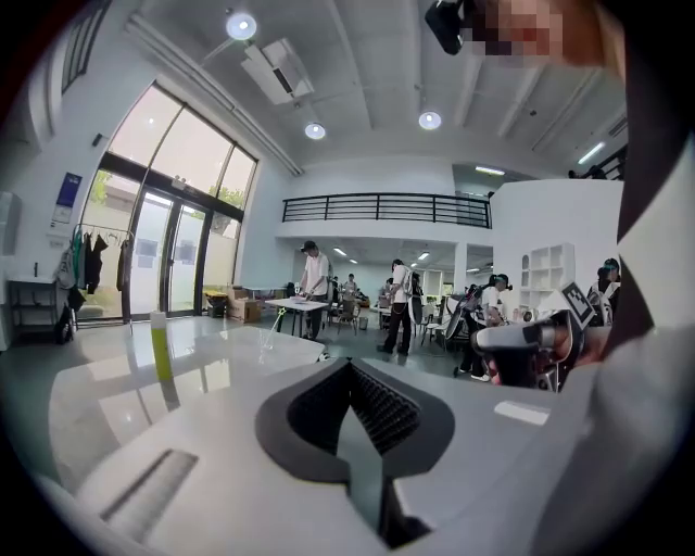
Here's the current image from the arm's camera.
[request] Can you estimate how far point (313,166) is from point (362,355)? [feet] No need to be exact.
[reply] I get 18 ft.
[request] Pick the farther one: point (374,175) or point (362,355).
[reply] Point (374,175) is deeper.
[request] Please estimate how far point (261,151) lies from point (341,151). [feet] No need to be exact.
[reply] It comes to 8 ft.
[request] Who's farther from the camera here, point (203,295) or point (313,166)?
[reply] Point (313,166) is deeper.
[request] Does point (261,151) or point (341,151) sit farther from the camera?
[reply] Point (341,151) sits farther back.
